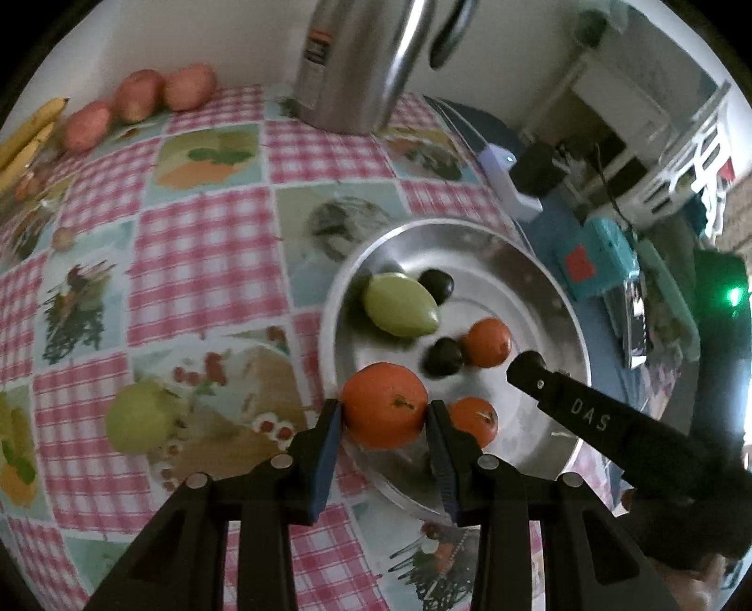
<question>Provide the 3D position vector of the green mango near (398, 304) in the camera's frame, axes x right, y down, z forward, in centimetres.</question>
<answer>(1.1, -1.6, 17.9)</answer>
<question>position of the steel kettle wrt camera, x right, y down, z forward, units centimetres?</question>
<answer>(-3.4, -25.1, 22.2)</answer>
